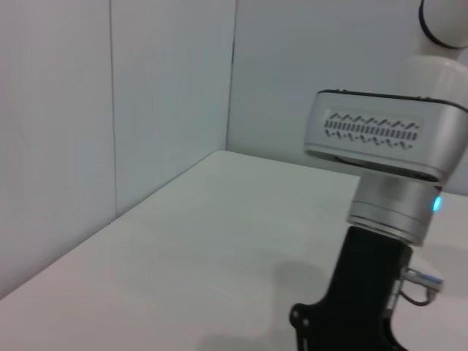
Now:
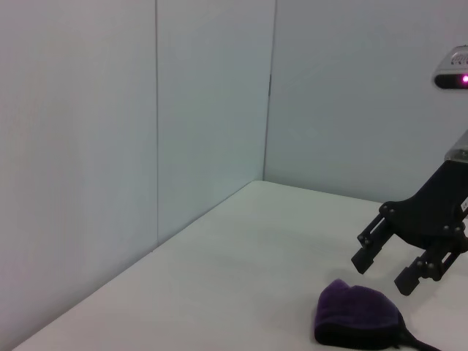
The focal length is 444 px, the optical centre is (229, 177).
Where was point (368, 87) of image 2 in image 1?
[331, 56]
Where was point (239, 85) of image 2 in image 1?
[201, 51]
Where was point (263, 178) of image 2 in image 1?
[226, 148]
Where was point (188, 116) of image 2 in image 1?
[146, 83]
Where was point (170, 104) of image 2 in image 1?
[126, 70]
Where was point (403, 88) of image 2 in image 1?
[365, 57]
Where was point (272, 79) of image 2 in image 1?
[235, 45]
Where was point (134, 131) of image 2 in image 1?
[87, 98]
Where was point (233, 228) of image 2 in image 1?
[195, 199]
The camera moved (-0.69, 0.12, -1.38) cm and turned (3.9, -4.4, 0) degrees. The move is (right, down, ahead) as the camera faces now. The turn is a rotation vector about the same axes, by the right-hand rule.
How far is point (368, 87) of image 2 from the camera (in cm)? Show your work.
Match in image 1: (331, 56)
Lens distortion: small
Without the rotation = (331, 56) rotated by (-3.9, 4.4, 0) degrees = (366, 86)
Parallax in x = 366 - 368 = -2 px, too small to triangulate
Depth ≈ 87.5 cm
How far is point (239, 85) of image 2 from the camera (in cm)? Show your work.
Match in image 1: (201, 51)
Lens distortion: small
Without the rotation = (201, 51) rotated by (-3.9, 4.4, 0) degrees = (235, 83)
Parallax in x = 235 - 239 = -4 px, too small to triangulate
Depth ≈ 82.0 cm
